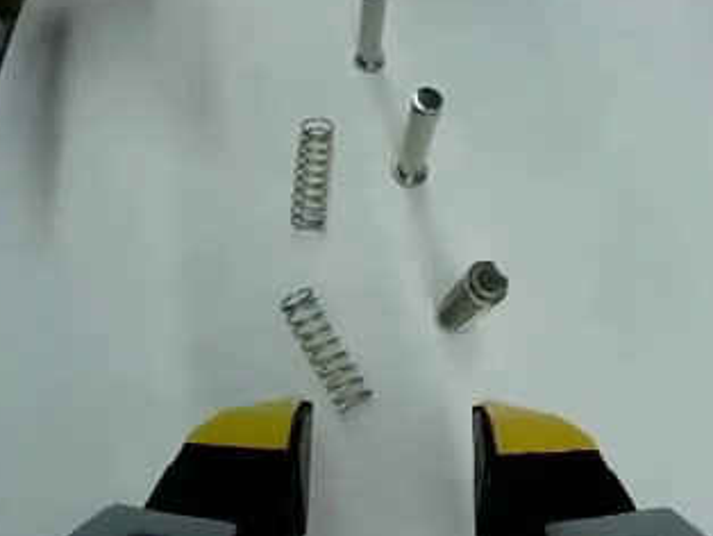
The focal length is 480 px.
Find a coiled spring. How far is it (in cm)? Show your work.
Position in the image: (330, 359)
Opposite edges: (292, 293), (355, 404)
Size in the image = sqrt((355 - 292)**2 + (404 - 293)**2) = 128 px
Real size ~ 5.3 cm
Distance from the camera = focal length * real size / size in the image = 480 * 5.3 / 128 = 19.9 cm
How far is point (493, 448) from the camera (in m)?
0.083
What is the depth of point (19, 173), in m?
0.214
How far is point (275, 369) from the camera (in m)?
0.186
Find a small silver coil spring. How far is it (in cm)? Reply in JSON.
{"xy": [314, 137], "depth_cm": 23.1}
